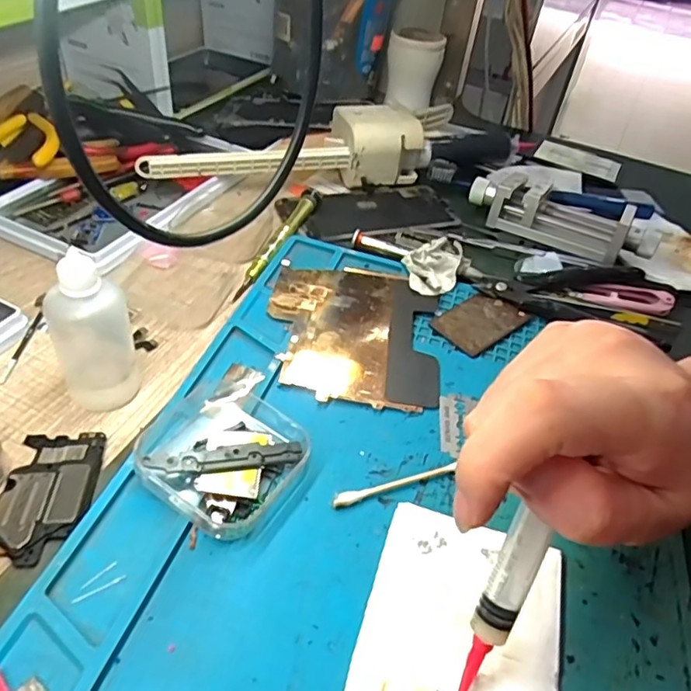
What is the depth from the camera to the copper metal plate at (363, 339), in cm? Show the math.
Edge pixels: (267, 307), (437, 307)
Physical span across the line of sight: about 10.1 cm
Span in pixels = 437 - 267 = 170 px
Focal length: about 570 px
Depth = focal length * physical span / span in pixels = 570 * 10.1 / 170 = 33.9 cm
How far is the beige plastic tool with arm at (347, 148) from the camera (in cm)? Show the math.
Edge pixels: (140, 156), (430, 156)
Physical span across the line of sight: about 23.5 cm
Span in pixels = 430 - 140 = 290 px
Depth = focal length * physical span / span in pixels = 570 * 23.5 / 290 = 46.2 cm
